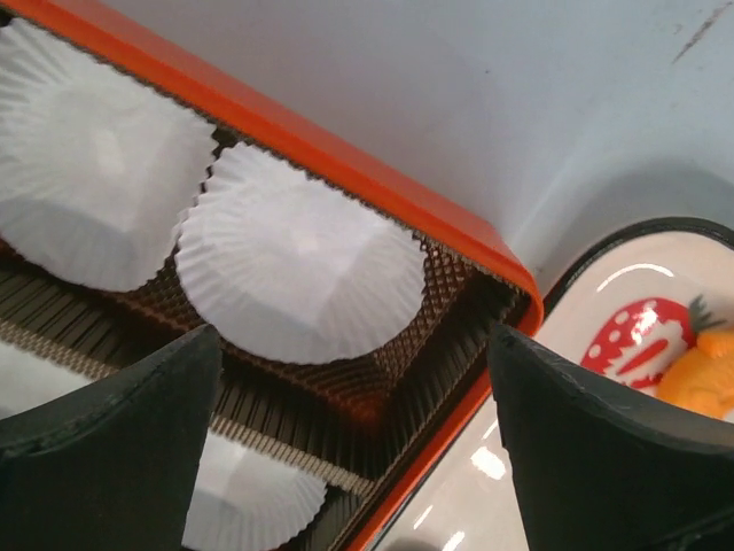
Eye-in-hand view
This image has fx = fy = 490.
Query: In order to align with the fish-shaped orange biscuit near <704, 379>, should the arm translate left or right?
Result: Right for the fish-shaped orange biscuit near <704, 379>.
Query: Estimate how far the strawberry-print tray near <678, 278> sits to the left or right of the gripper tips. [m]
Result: 0.135 m right or so.
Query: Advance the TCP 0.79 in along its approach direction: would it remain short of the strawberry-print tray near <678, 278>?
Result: Yes
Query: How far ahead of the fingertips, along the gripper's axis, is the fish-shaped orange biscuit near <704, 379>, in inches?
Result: 0.6 in in the pointing direction.
